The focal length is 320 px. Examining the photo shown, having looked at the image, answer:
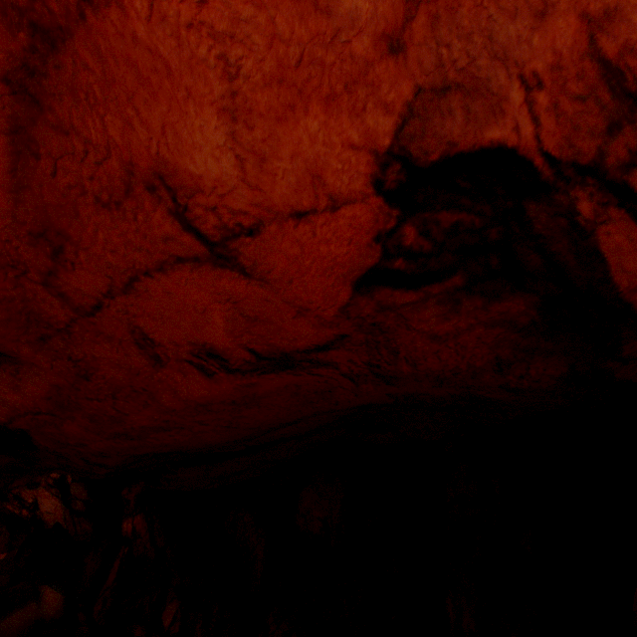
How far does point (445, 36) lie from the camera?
2.30 m

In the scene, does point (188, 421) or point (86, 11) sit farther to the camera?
point (188, 421)

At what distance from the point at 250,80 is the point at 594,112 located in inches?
111

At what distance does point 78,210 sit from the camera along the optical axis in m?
2.59

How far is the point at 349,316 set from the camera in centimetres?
339

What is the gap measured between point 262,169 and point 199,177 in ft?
1.60

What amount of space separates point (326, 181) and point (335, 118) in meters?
0.44

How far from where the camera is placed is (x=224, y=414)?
14.8ft

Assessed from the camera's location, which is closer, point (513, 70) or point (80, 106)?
point (80, 106)

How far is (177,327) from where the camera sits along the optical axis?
329 centimetres

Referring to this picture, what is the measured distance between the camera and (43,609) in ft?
43.8

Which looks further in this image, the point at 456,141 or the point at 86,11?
the point at 456,141

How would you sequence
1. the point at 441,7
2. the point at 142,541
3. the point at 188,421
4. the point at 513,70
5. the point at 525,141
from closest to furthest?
the point at 441,7, the point at 513,70, the point at 525,141, the point at 188,421, the point at 142,541

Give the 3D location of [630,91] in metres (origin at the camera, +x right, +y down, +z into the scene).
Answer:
(2.55, -1.86, 2.60)

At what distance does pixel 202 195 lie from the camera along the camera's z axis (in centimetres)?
254

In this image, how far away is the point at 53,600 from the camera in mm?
13758

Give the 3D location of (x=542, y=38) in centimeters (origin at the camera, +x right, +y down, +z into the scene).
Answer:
(170, -213, 242)

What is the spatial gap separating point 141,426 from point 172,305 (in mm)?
2215

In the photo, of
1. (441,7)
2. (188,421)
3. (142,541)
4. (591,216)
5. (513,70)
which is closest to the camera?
(441,7)

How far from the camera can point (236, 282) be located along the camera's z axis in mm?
2977

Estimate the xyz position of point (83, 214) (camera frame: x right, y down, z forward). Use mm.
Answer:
(-1928, -852, 2609)

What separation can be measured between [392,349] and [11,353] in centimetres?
413

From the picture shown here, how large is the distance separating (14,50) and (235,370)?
2995 mm
